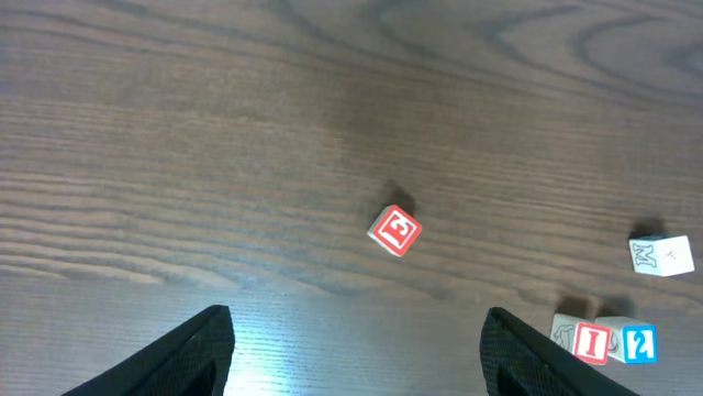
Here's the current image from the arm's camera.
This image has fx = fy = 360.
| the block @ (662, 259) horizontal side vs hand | right |
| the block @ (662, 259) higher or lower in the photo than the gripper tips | higher |
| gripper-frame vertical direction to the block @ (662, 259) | down |
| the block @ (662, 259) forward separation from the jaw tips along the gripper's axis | 0.18m |
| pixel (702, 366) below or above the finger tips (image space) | below |
